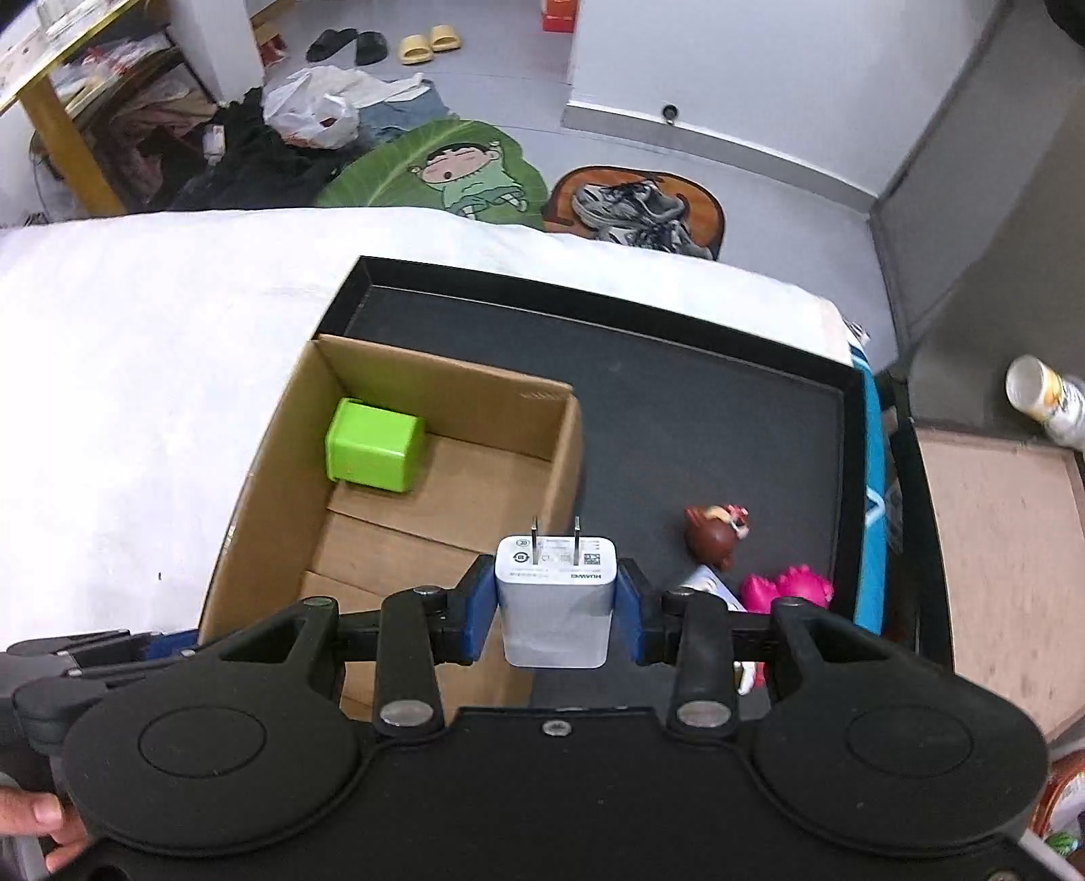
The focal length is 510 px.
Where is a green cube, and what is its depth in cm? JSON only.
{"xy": [374, 444], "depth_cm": 27.9}
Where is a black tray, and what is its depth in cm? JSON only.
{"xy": [712, 406], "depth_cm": 35.9}
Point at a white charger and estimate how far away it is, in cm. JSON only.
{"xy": [555, 610], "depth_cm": 13.0}
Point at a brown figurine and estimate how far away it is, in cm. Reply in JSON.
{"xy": [712, 532], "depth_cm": 29.6}
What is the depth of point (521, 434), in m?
0.299
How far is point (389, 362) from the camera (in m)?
0.255
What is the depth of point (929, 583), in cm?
32.1
